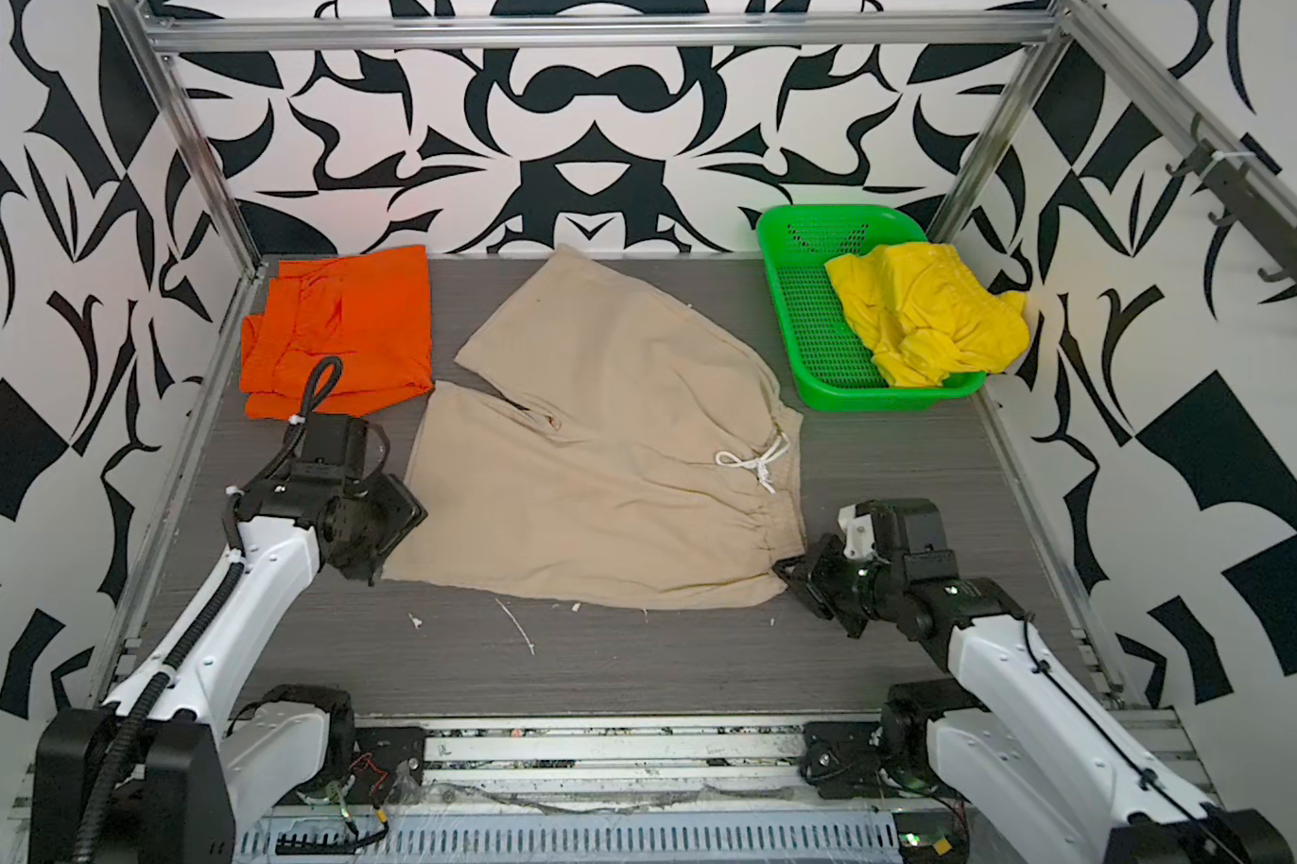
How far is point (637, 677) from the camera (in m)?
0.812
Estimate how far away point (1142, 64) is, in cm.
82.0
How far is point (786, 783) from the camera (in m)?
0.747
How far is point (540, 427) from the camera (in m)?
0.995
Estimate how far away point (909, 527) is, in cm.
68.1
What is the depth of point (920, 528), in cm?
68.1
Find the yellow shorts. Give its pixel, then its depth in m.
(926, 319), 1.005 m
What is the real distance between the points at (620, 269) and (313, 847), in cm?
88.5
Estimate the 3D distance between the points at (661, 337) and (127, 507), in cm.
78.0
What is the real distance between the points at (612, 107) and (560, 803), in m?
0.888
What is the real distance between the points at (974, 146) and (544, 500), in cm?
85.6
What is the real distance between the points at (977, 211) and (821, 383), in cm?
45.7
